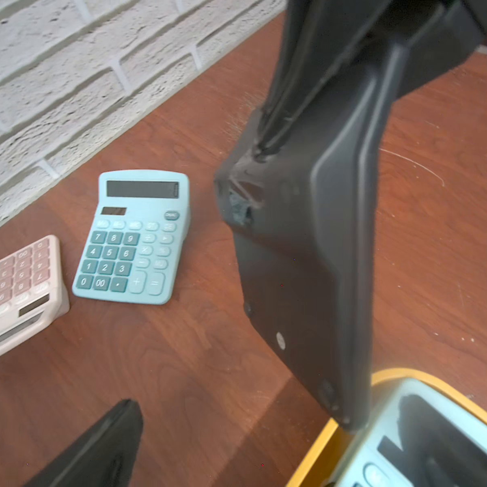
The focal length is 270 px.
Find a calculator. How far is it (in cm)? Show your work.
Location: (128, 268)
Opposite edges: (119, 301), (151, 170)
Span in pixels = √((151 − 119)² + (301 − 170)²) = 135 px
Physical span ≈ 14.7 cm
Distance from the camera = focal length × physical span ÷ span in pixels = 270 × 14.7 ÷ 135 = 29.4 cm
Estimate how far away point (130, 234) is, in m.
0.314
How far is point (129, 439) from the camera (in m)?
0.083
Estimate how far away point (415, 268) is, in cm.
28.1
